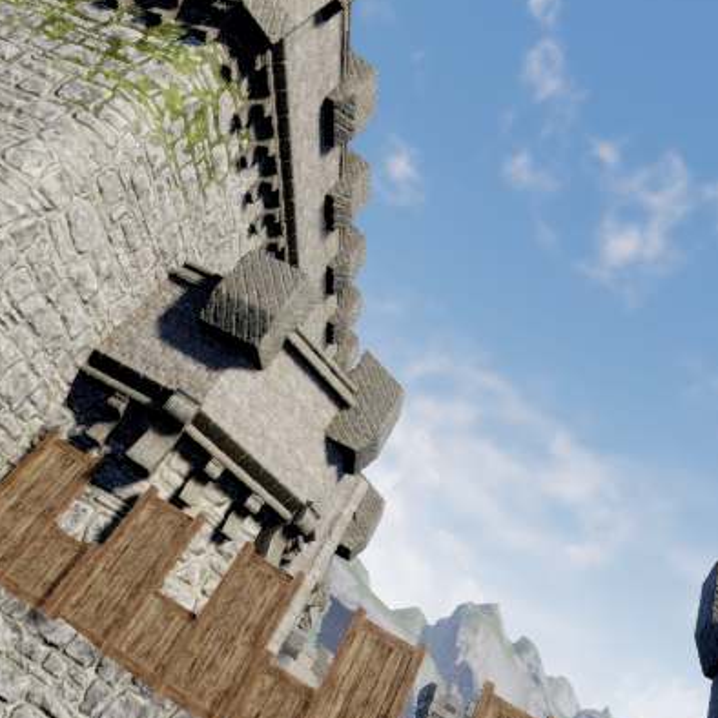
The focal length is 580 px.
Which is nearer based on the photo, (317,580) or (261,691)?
(261,691)

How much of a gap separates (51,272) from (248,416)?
160 inches

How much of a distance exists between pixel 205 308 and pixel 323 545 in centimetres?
815

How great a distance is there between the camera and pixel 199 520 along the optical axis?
983 cm

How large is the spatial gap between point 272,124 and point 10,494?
8.35 m

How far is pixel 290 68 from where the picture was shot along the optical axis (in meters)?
11.6

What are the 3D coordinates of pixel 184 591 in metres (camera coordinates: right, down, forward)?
(-2.97, 3.92, 10.69)

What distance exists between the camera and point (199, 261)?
12643 mm

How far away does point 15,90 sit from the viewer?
30.1 ft

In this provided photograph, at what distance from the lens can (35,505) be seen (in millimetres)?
9931

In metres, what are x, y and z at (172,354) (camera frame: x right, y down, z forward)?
(-3.41, -0.16, 11.01)

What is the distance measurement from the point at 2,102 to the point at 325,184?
8110 mm

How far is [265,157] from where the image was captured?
13.0 meters

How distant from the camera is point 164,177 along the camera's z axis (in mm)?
10394

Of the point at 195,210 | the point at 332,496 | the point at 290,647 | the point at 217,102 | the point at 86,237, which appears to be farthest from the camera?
the point at 290,647

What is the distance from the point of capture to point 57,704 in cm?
856

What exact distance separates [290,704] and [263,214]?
9.95m

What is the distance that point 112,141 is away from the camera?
29.8 feet

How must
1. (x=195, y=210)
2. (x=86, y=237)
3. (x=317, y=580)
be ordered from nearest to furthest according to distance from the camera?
(x=86, y=237), (x=195, y=210), (x=317, y=580)

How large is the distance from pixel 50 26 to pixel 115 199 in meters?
3.66

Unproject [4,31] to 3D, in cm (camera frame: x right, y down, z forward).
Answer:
(-614, -573, 1004)

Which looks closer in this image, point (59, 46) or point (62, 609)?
point (62, 609)

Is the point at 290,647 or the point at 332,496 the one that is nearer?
the point at 332,496
